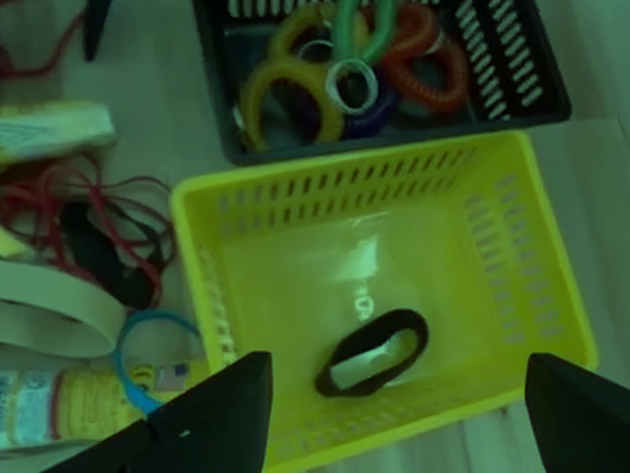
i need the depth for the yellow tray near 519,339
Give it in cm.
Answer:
26.3 centimeters, roughly.
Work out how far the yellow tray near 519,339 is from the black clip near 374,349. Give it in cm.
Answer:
They're about 6.9 centimeters apart.
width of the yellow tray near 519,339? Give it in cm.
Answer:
roughly 15.1 centimeters
